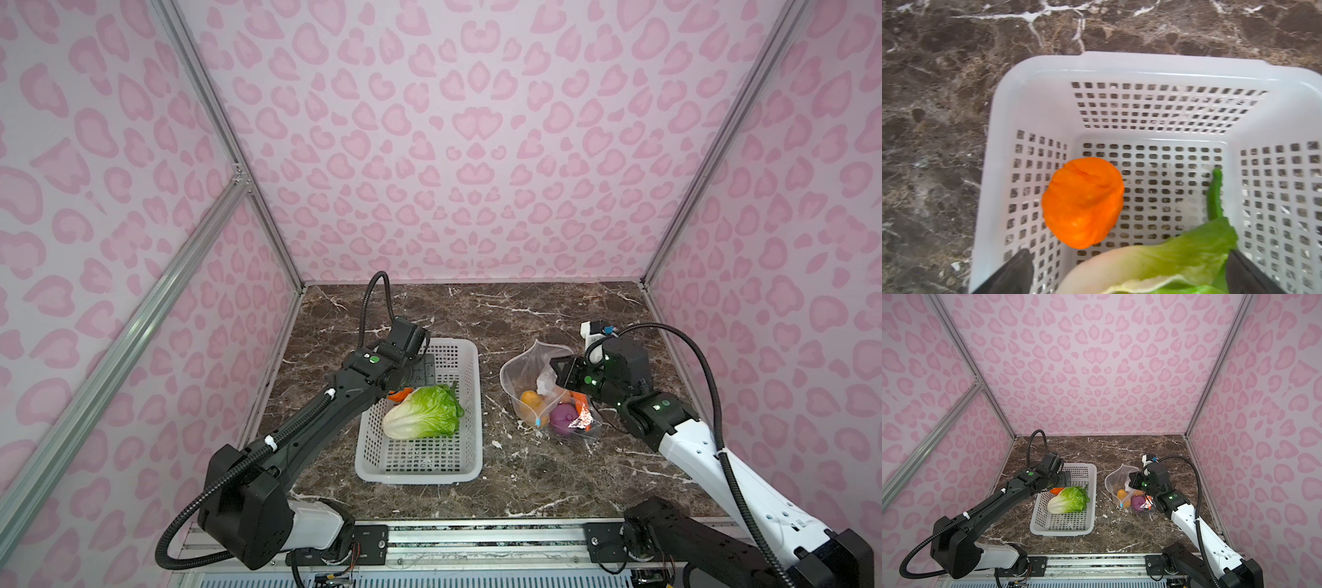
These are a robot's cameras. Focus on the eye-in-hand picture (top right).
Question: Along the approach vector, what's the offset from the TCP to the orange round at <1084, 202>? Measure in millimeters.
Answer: 66 mm.

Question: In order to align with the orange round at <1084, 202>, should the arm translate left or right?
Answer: Left.

